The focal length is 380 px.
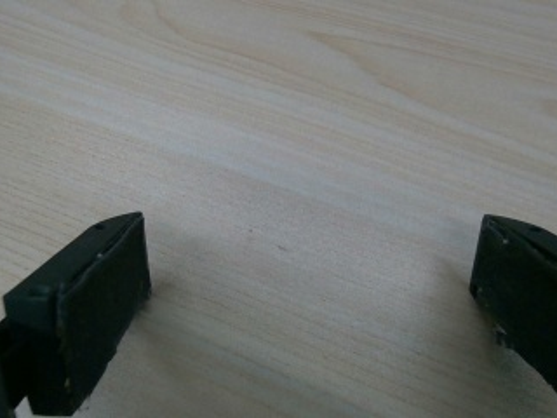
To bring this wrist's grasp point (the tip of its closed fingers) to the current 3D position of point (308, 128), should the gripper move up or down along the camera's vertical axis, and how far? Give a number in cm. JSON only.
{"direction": "up", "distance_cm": 3.6}

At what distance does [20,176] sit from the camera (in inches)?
4.72

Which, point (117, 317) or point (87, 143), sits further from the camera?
point (87, 143)

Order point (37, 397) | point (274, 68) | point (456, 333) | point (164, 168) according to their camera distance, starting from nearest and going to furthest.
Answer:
point (37, 397)
point (456, 333)
point (164, 168)
point (274, 68)

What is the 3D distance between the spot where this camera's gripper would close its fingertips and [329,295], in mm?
18

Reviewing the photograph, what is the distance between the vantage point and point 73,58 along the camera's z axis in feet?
0.47

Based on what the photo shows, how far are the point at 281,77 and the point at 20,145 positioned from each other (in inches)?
3.68

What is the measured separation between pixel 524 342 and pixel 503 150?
7.4cm

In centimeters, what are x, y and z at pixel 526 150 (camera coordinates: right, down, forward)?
(8.3, -2.0, 12.7)

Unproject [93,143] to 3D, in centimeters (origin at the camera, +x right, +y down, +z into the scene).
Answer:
(-6.2, -2.2, 12.6)

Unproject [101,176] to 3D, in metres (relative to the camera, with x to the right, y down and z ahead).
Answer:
(-0.057, -0.010, 0.120)

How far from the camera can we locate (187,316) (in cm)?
10.1

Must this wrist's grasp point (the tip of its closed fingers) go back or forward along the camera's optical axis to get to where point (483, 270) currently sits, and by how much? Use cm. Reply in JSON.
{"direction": "back", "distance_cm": 2.4}

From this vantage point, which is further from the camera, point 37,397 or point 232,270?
point 232,270

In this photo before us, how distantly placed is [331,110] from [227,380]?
9.3 centimetres

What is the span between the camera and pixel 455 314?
0.10 metres

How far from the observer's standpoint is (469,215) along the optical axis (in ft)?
0.38

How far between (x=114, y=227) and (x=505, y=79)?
0.475ft

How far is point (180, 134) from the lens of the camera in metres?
0.13

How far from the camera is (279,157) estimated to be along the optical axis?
124mm

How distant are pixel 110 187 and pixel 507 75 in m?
0.15

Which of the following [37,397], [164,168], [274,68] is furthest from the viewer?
[274,68]

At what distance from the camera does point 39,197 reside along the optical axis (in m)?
0.12

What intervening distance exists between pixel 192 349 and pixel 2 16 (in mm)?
160

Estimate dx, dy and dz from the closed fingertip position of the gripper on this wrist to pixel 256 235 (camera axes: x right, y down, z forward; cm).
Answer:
(-1.4, -0.1, -0.1)

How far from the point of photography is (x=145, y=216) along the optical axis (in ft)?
0.37

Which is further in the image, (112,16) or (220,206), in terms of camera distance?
(112,16)
